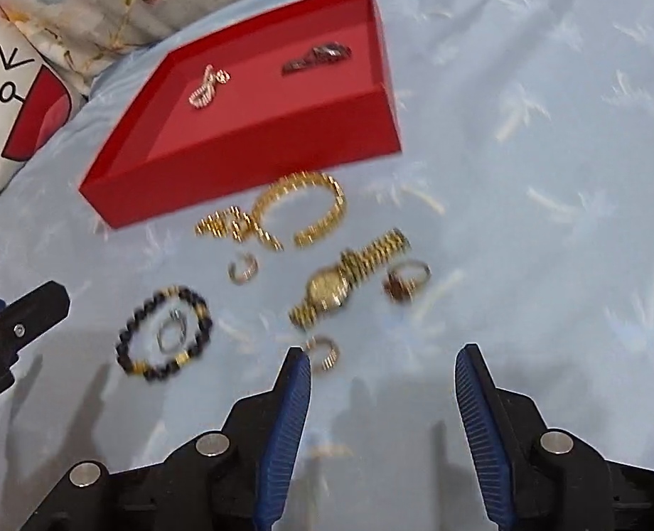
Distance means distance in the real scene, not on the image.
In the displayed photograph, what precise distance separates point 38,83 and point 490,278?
753mm

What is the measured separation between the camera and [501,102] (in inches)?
10.28

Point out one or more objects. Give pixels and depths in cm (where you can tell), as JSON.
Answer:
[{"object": "black beaded bracelet", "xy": [163, 333]}, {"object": "gold wristwatch", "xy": [348, 279], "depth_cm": 21.7}, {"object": "gold link bracelet", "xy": [302, 207]}, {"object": "dark red stone", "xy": [406, 281], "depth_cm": 20.5}]

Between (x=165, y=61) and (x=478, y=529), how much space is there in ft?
1.641

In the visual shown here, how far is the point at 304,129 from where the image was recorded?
0.255m

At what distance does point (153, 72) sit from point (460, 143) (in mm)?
339

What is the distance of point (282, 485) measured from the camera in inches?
3.15

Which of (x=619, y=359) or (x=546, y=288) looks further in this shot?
(x=546, y=288)

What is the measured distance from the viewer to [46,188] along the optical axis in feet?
1.512

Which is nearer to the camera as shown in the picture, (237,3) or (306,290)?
(306,290)

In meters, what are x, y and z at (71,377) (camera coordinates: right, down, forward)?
(-0.170, 0.073, 0.248)

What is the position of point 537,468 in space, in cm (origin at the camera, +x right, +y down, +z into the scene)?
(3.5, 3.5, 6.3)

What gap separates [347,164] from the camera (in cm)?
27.8

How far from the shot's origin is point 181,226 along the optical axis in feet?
0.986

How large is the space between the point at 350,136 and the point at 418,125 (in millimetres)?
53

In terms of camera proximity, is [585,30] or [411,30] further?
[411,30]

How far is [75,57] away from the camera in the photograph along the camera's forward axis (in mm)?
626

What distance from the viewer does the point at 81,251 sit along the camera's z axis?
1.102ft
